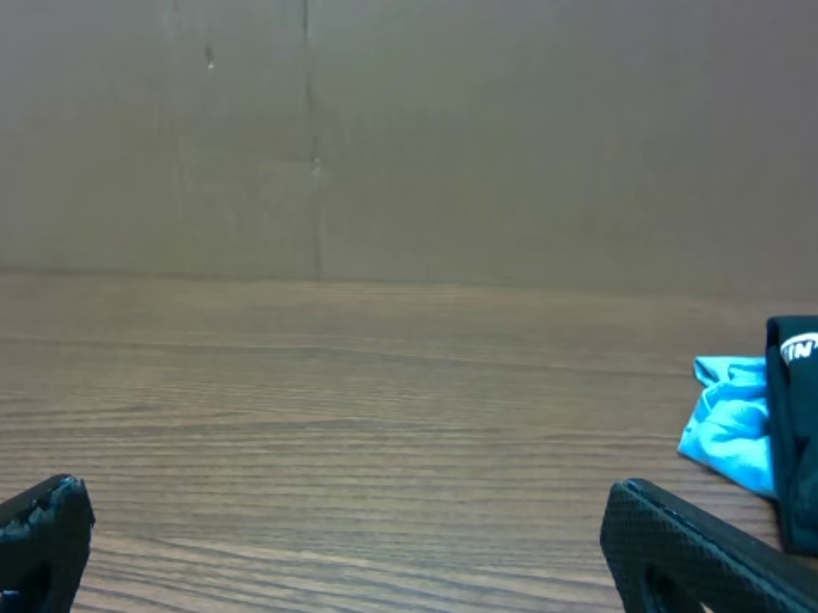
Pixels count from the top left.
fingertip-to-white logo distance:
15 in
